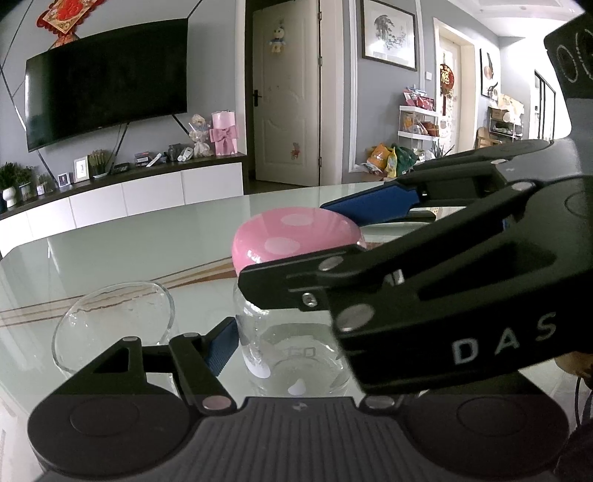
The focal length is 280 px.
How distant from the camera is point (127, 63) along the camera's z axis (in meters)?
1.163

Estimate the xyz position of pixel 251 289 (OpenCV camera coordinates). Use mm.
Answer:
(-19, 13, 110)

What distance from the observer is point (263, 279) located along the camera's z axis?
0.106 m

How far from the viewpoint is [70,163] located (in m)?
1.338

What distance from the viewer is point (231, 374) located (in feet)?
0.617

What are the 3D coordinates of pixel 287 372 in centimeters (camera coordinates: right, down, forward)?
(-0.6, 5.6, 12.9)

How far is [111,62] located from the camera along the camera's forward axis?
1.108 meters

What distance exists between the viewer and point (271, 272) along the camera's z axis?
0.103 metres

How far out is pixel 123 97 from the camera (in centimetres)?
126.1

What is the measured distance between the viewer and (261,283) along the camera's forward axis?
107 mm

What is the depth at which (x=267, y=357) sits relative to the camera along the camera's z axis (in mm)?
127

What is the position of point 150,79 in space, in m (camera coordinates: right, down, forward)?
(-0.917, -1.101, 1.284)
